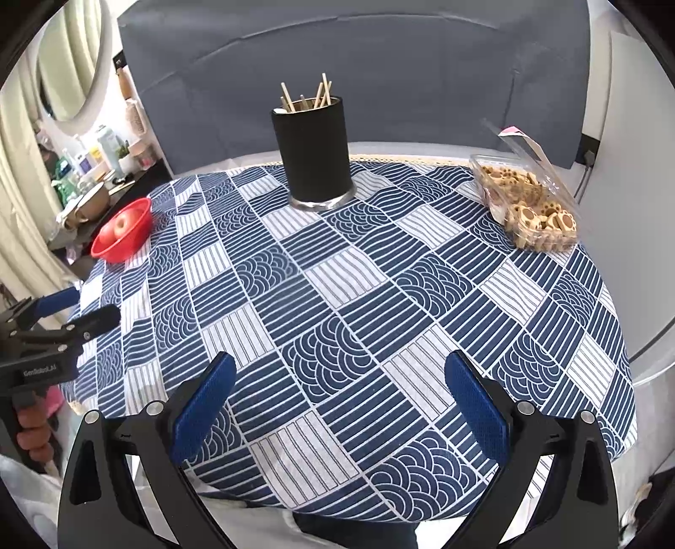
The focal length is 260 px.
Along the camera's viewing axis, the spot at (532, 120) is 15.0 inches out.
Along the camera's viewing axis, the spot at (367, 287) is 11.5 inches out.
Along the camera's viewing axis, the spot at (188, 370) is 9.8 inches out.
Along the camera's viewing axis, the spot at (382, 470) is 6.7 inches out.
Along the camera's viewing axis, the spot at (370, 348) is 9.7 inches out.
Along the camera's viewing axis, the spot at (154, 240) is 16.6 inches out.
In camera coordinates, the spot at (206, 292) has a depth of 12.5 inches.
